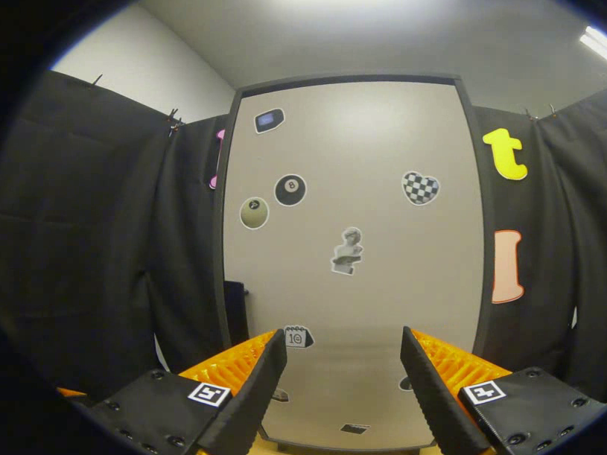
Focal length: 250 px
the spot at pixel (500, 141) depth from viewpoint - 30.0 in
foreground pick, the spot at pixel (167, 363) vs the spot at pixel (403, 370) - The spot at pixel (403, 370)
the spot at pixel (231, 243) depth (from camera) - 13.3 in
